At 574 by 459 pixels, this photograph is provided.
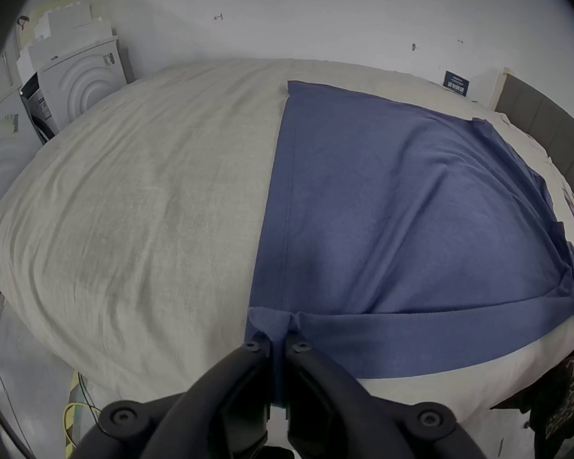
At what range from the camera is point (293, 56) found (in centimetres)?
84.2

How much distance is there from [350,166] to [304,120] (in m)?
0.111

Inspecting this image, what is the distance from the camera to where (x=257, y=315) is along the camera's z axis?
0.111m

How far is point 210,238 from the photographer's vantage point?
0.492 feet

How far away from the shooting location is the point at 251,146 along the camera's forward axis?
0.225 meters

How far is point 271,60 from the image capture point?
72.2 centimetres

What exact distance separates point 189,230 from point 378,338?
0.499 ft

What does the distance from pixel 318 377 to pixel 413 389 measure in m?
0.084

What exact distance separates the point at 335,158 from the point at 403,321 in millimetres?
163

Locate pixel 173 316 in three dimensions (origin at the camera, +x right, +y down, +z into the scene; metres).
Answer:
(-0.072, 0.055, 0.113)

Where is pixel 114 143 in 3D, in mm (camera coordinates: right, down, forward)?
(-285, -149, 258)

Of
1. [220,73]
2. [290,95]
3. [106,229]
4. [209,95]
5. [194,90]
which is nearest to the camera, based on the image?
[106,229]

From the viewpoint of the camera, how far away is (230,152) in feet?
0.715

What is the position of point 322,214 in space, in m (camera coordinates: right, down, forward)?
(0.028, -0.012, 0.163)

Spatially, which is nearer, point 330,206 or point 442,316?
point 442,316

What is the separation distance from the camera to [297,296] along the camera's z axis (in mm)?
125

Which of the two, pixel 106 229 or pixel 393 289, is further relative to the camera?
pixel 106 229

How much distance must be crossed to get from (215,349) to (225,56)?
1279 mm

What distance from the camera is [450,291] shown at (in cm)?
12.3

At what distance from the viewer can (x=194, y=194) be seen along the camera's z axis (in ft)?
0.584

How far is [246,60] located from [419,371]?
107.5 cm

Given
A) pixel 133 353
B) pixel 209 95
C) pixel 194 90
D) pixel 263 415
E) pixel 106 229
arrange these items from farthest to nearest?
pixel 194 90
pixel 209 95
pixel 106 229
pixel 133 353
pixel 263 415

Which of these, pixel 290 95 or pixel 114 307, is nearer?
pixel 114 307
